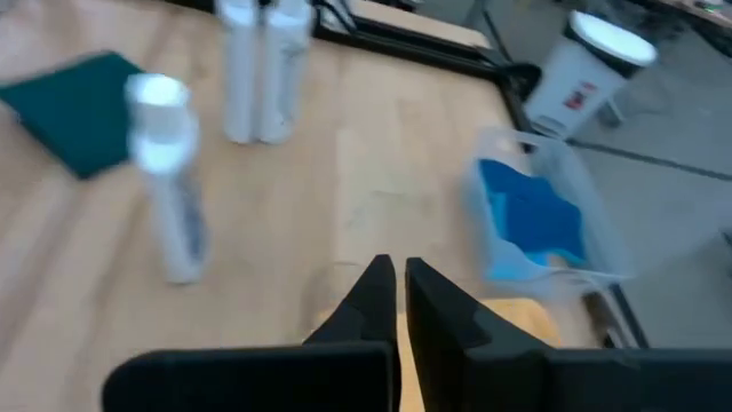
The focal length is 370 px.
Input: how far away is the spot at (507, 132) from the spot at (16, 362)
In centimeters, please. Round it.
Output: 52 cm.
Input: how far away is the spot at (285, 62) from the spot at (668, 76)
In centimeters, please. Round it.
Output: 446 cm.
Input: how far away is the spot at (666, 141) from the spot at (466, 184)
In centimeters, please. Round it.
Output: 309 cm.
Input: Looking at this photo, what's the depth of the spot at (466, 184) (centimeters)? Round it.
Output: 48 cm.
